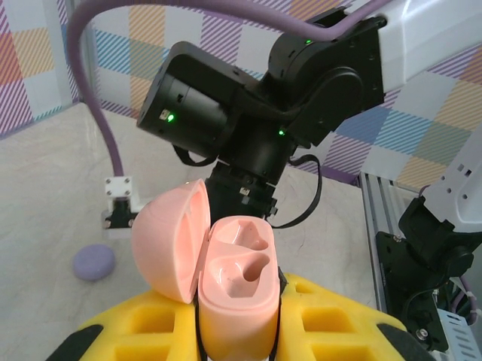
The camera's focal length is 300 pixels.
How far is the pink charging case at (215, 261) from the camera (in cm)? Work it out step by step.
Physical span ~ 4.3 cm
Edge pixels: (160, 195), (276, 334)
Apparent span = sqrt((276 - 160)**2 + (334 - 195)**2) = 181 px
Depth = focal length * physical span / apparent span = 300 * 4.3 / 181 = 7.1 cm
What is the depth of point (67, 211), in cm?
44.9
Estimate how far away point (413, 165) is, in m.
0.68
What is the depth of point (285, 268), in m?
0.44
